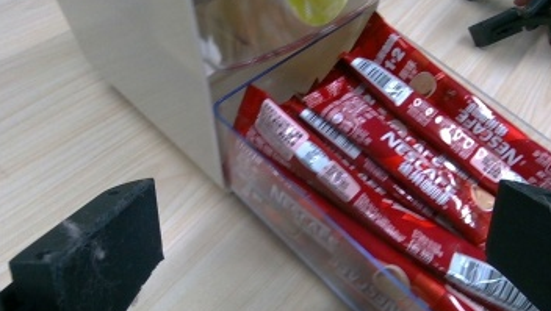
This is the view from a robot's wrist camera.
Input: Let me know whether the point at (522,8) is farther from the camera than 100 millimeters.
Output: yes
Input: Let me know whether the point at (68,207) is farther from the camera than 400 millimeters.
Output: no
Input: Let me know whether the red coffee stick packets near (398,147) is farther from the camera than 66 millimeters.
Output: yes
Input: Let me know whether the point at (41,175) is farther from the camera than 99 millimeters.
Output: yes
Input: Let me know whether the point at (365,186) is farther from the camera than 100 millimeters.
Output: yes
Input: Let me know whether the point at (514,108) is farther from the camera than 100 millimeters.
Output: yes
